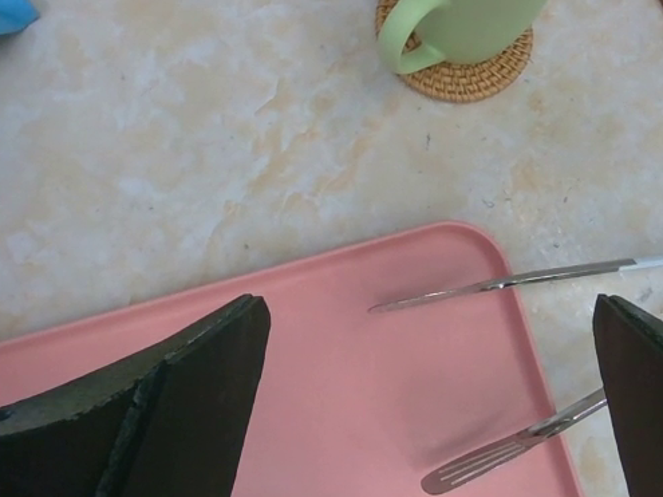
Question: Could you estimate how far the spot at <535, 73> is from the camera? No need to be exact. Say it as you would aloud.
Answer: thirty-four centimetres

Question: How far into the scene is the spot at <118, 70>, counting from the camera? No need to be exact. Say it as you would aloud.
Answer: thirty-six centimetres

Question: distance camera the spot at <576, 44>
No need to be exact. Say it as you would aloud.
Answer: thirty-four centimetres

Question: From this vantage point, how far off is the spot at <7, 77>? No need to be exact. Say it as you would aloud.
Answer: thirty-six centimetres

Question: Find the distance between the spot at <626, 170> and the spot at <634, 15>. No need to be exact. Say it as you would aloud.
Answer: eleven centimetres

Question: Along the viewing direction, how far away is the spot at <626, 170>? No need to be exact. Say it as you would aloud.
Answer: thirty-three centimetres

